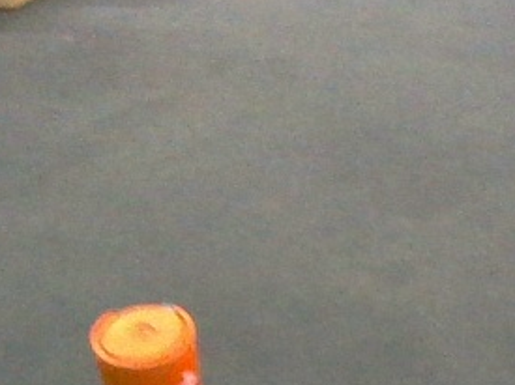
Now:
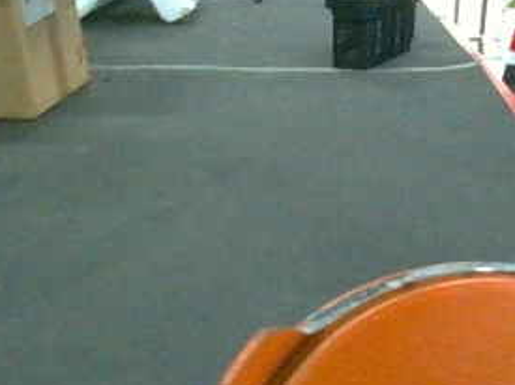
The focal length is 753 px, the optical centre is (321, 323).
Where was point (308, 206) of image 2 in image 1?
[314, 99]
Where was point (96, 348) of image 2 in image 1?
[85, 238]
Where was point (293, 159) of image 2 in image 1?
[297, 52]
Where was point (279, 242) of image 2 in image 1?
[284, 134]
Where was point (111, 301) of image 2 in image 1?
[101, 191]
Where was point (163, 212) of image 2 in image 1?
[157, 102]
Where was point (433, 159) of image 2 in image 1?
[448, 54]
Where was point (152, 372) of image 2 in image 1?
[147, 264]
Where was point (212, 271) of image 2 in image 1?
[211, 163]
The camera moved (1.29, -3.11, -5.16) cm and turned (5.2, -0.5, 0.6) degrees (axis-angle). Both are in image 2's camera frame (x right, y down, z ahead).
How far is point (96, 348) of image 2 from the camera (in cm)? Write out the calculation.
In image 1: (85, 238)
Lens distortion: small
Without the rotation = (85, 238) rotated by (-5.2, 0.5, -0.6) degrees = (93, 309)
Disparity in y = 309 - 348 = -39 px
Pixels from centre = 309 - 323 = -14 px
Depth = (focal length · move down - pixels from centre · move ahead) / disparity = (753 · (-3.11) - (-14) · (-5.16)) / (-39) = (-2341.83 - 72.24) / (-39) = -2414.07 / (-39) = 61.9 cm
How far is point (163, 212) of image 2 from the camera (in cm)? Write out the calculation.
In image 1: (157, 102)
Lens distortion: small
Without the rotation = (157, 102) rotated by (-5.2, 0.5, -0.6) degrees = (165, 176)
Disparity in y = 176 - 212 = -36 px
Pixels from centre = 176 - 323 = -147 px
Depth = (focal length · move down - pixels from centre · move ahead) / disparity = (753 · (-3.11) - (-147) · (-5.16)) / (-36) = (-2341.83 - 758.52) / (-36) = -3100.35 / (-36) = 86.1 cm
